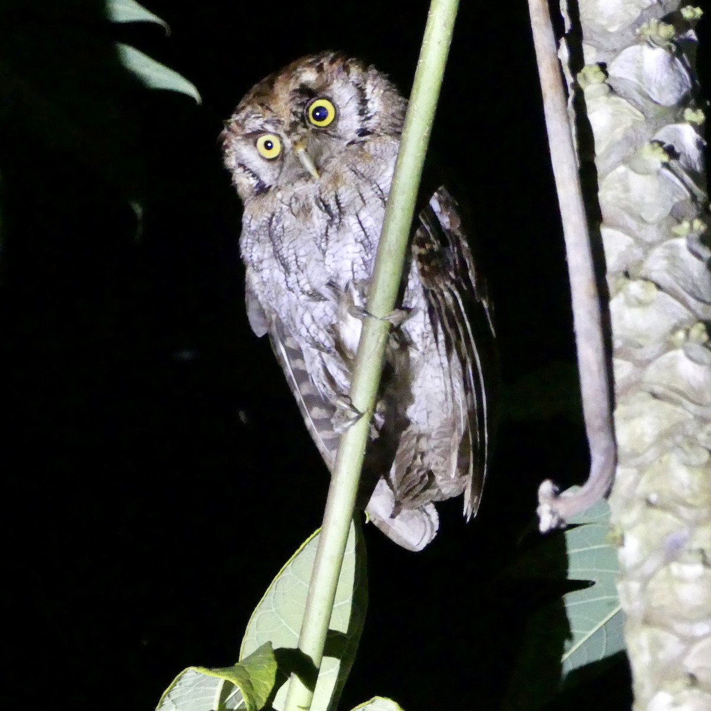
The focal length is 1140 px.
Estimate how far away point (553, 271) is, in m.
0.79
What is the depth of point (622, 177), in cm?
45.3
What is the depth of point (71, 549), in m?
0.75
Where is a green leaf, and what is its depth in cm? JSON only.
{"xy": [154, 71], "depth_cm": 58.2}
